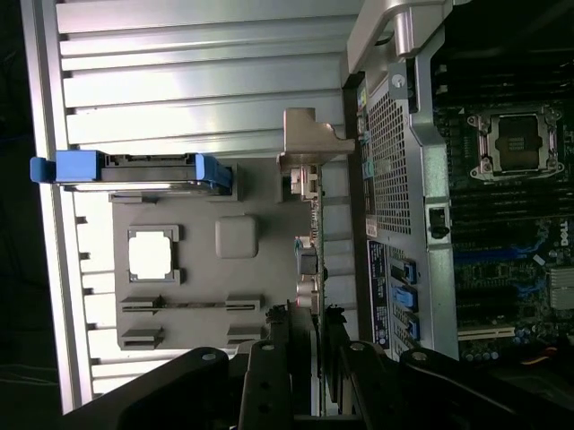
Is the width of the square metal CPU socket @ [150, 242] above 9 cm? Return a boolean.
false
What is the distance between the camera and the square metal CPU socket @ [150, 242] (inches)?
about 14.4 in
